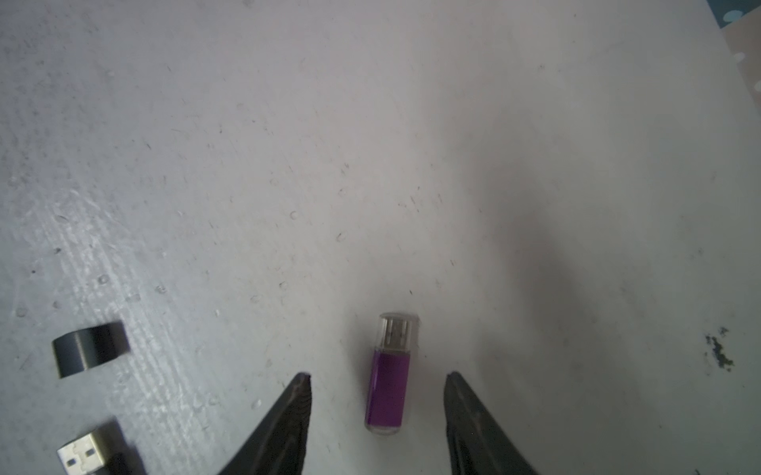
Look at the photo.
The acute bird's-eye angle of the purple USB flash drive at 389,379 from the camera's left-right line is 77°.
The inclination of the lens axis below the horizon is 76°.
